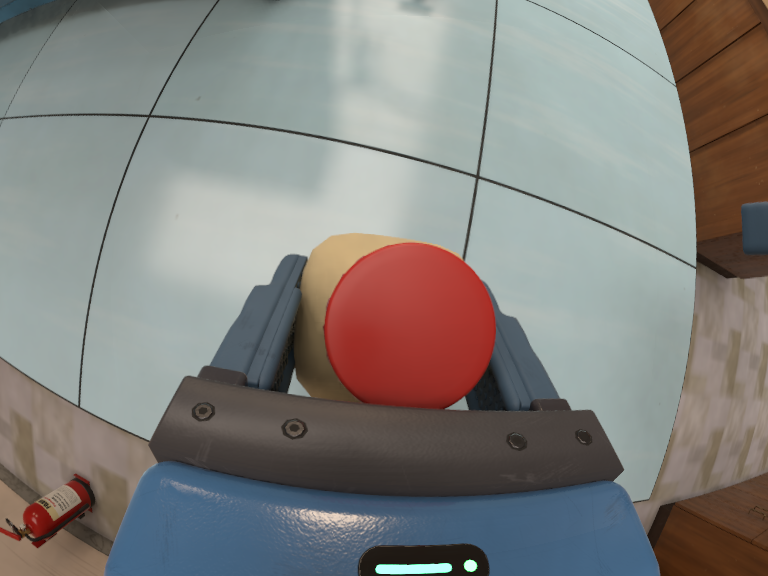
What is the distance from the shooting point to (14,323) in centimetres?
23.0

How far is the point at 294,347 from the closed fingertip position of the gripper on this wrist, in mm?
49

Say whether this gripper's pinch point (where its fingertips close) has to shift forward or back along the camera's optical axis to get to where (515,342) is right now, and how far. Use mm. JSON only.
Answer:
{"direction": "back", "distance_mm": 44}

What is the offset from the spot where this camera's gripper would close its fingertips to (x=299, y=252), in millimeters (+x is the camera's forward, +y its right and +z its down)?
(117, -67, -31)

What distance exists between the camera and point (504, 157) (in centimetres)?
29.5

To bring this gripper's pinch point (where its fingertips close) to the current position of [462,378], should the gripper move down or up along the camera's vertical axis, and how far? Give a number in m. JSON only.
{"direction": "down", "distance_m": 0.017}

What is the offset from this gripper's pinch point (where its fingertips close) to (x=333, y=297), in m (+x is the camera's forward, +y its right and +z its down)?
(-0.081, -0.010, -0.001)

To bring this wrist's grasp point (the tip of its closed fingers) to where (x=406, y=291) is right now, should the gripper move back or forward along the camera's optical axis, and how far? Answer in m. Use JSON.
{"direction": "back", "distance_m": 0.079}

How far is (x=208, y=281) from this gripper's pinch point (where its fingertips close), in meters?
0.180

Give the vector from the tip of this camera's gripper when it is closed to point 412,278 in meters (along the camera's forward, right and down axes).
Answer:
(-0.079, 0.006, -0.005)

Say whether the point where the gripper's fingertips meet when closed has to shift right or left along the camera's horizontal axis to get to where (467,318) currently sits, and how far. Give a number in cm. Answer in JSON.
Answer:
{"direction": "right", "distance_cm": 1.9}

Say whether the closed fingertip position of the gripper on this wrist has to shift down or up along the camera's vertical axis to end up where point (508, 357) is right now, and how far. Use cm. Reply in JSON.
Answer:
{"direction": "down", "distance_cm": 1.9}

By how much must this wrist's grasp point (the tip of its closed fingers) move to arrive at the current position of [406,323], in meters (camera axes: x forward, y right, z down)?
(-0.080, 0.005, 0.005)

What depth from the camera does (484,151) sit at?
294 mm

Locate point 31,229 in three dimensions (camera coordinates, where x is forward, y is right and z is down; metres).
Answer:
(0.240, -0.393, -0.065)

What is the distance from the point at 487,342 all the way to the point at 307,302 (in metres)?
0.065

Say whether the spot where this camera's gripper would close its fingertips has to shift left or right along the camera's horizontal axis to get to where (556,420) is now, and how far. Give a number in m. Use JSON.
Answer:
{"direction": "right", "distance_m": 0.039}

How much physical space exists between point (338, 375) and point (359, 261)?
25 millimetres

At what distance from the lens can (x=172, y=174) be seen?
0.864 ft

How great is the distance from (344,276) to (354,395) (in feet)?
0.084
